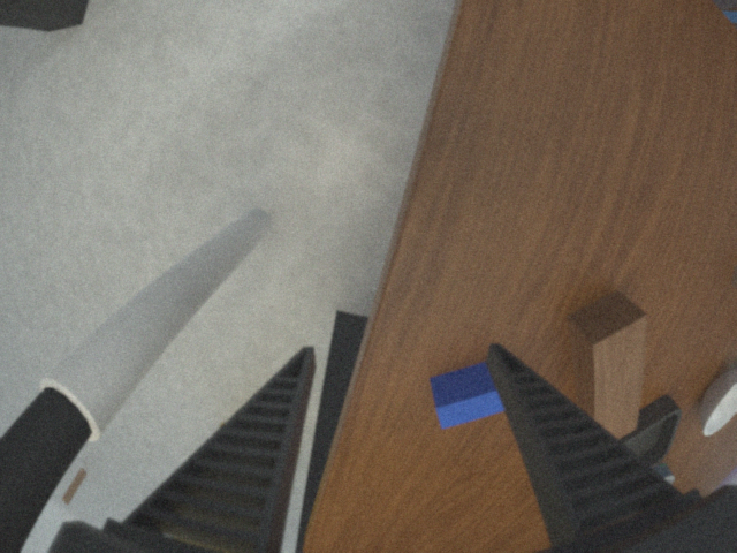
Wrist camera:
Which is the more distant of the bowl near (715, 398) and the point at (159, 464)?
the point at (159, 464)

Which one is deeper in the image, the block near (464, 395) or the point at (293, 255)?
the point at (293, 255)

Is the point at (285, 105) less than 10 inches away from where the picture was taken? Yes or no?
no

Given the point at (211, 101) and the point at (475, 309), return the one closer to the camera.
the point at (475, 309)

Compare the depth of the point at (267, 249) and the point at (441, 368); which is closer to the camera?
the point at (441, 368)

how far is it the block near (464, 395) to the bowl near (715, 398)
roughly 13 inches

